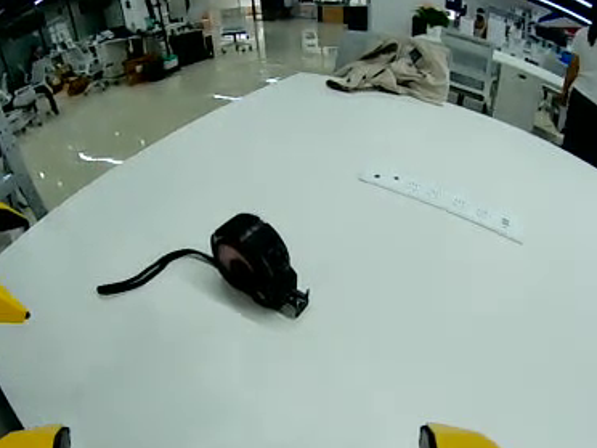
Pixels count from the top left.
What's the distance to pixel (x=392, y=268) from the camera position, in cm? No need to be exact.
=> Approx. 40cm.
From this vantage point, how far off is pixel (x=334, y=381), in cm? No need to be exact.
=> Approx. 29cm.
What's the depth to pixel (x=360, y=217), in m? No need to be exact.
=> Approx. 0.48m.
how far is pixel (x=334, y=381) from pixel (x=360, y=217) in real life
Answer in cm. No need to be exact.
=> Approx. 25cm.
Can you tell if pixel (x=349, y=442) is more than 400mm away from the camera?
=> No.
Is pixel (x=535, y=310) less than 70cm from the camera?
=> Yes.
